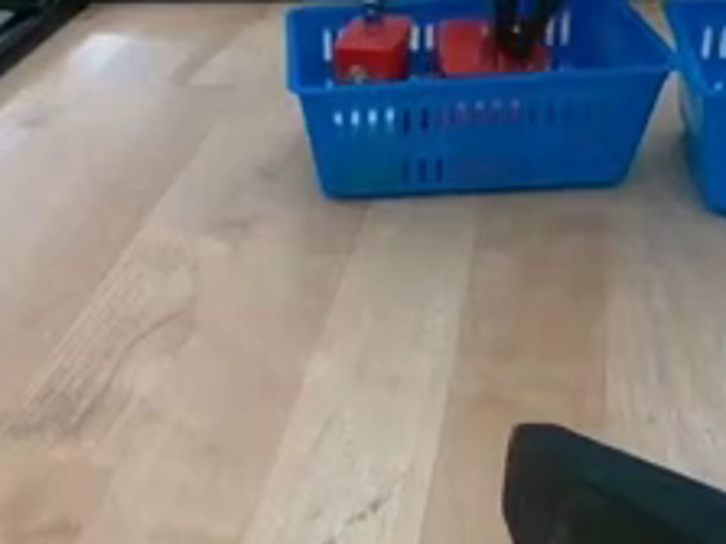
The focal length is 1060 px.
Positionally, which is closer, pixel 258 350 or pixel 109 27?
pixel 258 350

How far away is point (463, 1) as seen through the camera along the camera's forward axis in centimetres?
51.9

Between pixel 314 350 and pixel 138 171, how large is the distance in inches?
6.81

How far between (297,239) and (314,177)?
0.184 feet

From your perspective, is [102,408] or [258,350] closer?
[102,408]

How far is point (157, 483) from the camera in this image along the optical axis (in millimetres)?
316

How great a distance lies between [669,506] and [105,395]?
0.937ft

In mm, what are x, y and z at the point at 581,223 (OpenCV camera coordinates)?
(83, -19, 453)

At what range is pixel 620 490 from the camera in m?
0.095

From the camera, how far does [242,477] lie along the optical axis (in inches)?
12.60

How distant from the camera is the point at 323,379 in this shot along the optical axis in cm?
36.3

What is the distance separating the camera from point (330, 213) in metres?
0.464

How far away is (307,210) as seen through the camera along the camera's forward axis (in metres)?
0.465

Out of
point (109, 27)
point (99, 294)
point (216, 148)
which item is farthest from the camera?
point (109, 27)

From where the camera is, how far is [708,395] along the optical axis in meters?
0.358

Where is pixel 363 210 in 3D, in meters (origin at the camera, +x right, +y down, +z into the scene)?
(-0.002, -0.026, 0.464)

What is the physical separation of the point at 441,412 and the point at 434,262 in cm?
9.3

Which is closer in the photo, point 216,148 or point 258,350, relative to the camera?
point 258,350

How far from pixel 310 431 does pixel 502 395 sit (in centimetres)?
6.3

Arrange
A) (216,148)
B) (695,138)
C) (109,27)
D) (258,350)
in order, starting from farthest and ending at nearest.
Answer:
(109,27) → (216,148) → (695,138) → (258,350)

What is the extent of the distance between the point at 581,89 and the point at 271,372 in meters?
0.171

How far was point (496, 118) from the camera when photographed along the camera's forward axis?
447mm

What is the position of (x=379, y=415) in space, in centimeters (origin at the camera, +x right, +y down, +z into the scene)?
(0.3, 4.6, 34.7)
